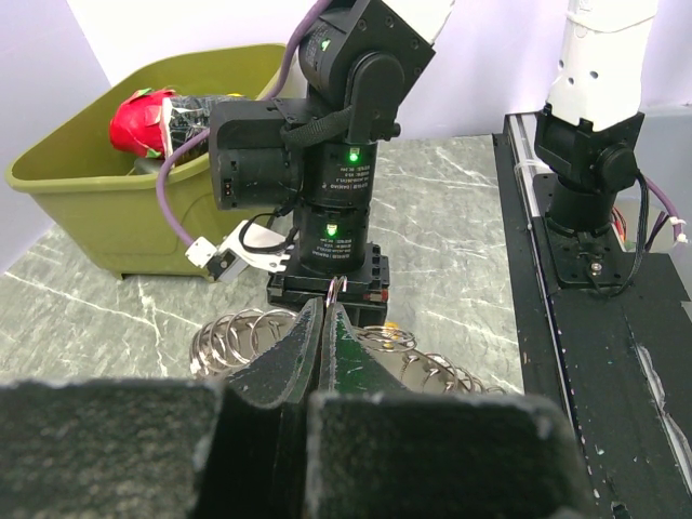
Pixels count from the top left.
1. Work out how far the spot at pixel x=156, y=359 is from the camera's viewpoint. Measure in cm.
45.7 cm
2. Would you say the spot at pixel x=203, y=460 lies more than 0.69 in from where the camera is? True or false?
true
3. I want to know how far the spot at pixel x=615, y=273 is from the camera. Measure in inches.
16.8 in
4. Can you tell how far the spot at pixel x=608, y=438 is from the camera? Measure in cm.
32.5 cm
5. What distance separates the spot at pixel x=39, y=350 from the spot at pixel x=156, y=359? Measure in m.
0.160 m
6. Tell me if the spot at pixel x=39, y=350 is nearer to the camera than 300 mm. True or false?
false
